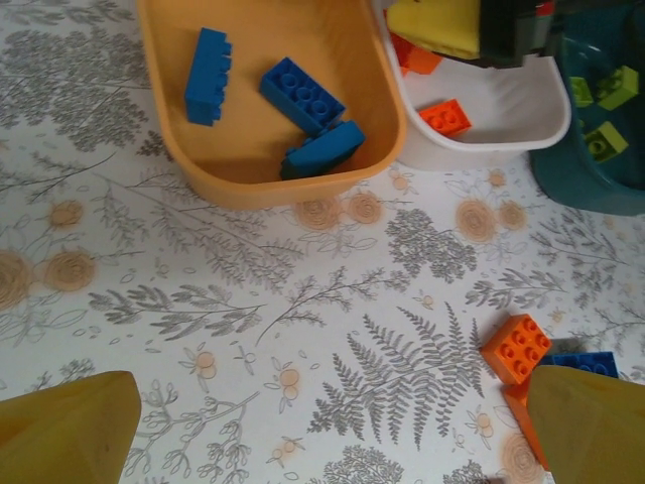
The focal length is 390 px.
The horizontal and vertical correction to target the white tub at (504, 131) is 17.3 centimeters to the right and 0.2 centimeters up.
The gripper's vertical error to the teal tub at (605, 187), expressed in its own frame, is 2.8 centimeters down.
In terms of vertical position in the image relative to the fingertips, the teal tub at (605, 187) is further up.
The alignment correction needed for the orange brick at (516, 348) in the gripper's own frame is 14.6 centimeters to the right and 13.5 centimeters down.
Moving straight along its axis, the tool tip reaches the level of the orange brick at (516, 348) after 16.9 centimeters.
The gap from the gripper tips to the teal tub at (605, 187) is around 33.7 centimeters.
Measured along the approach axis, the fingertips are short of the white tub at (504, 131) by 32.5 centimeters.
